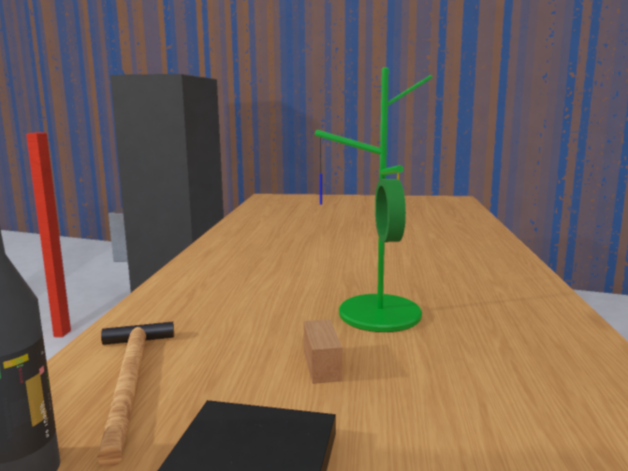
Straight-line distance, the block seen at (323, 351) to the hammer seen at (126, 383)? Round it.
approx. 10 in
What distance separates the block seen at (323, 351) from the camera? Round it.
approx. 28 in
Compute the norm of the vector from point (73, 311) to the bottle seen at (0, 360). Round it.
approx. 90 in
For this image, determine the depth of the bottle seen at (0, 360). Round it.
approx. 19 in
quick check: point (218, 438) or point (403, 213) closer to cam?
point (218, 438)
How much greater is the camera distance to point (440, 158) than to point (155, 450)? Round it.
approx. 89 in
